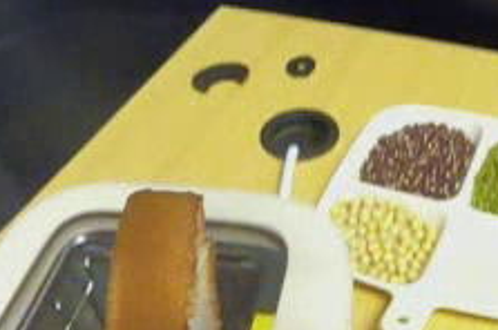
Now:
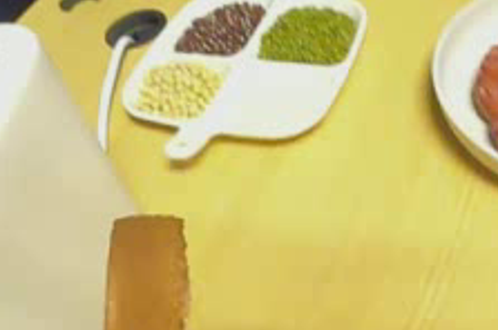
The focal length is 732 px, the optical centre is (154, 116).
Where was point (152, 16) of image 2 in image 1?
[318, 120]
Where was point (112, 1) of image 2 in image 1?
[262, 88]
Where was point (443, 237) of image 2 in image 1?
out of view
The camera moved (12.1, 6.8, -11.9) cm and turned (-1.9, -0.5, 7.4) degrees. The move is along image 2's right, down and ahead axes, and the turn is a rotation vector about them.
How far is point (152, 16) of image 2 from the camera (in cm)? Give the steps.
Match in image 1: (318, 120)
Lens distortion: too large to triangulate
Estimated depth ≈ 62.5 cm
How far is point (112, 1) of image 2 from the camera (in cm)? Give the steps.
Match in image 1: (262, 88)
Lens distortion: too large to triangulate
Estimated depth ≈ 68.1 cm
